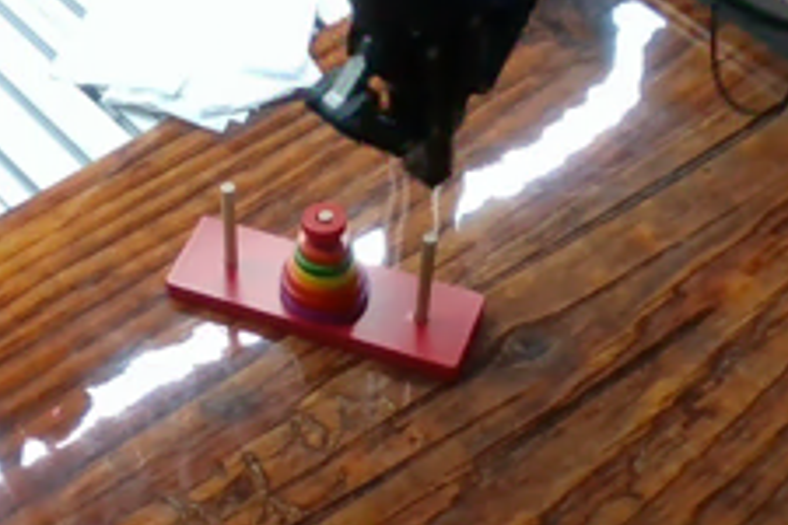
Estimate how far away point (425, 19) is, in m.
0.656
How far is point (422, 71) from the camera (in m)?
0.699
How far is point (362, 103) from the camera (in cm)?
69.6
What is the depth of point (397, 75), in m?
0.696
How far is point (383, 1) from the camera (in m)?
0.655
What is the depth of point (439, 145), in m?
0.755
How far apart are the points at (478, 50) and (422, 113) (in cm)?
3.7
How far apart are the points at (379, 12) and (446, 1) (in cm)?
2.9
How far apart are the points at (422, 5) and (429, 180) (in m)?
0.138
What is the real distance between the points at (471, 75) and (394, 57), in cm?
5.3
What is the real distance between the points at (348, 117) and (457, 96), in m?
0.073
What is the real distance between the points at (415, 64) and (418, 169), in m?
0.075
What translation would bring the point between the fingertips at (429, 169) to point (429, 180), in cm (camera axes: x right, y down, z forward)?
0.0, 0.6, -0.8
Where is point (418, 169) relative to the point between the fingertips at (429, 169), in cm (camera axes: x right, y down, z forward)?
-0.6, 0.3, -2.1
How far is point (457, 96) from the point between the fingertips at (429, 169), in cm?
5.6
